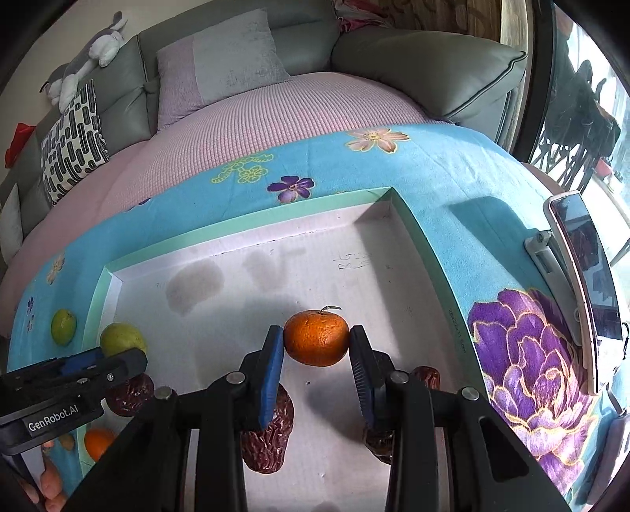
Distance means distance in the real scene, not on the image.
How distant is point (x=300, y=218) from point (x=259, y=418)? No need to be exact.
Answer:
150 millimetres
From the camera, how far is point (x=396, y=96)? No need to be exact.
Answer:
362 millimetres
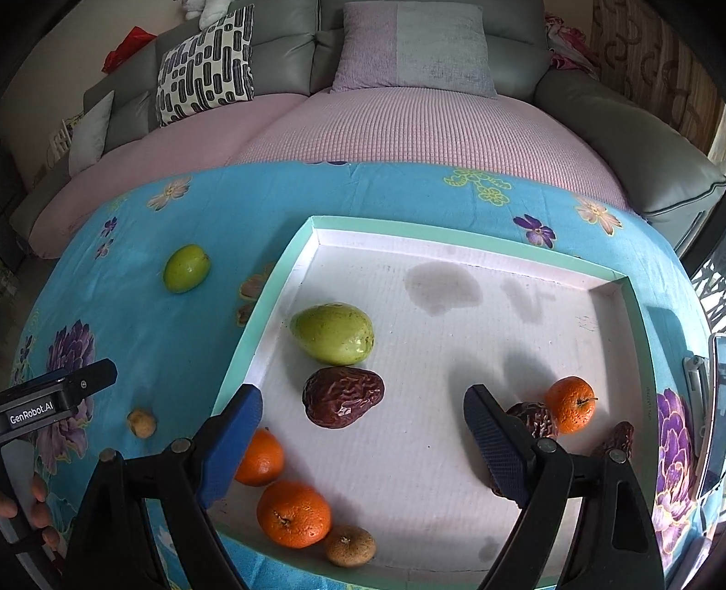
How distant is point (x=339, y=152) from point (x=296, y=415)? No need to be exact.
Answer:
357 millimetres
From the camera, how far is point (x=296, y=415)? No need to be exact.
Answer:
160 millimetres
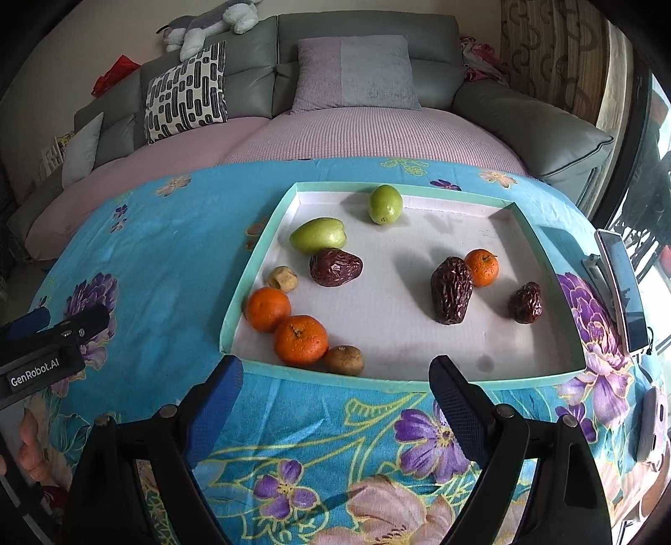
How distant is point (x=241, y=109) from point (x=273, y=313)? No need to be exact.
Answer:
1016 millimetres
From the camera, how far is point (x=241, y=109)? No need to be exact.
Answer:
804 millimetres
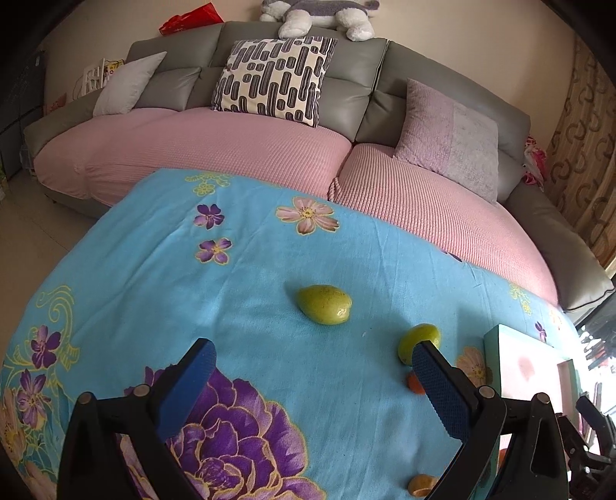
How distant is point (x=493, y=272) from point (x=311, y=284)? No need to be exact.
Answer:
392 millimetres
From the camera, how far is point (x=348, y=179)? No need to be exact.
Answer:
506 millimetres
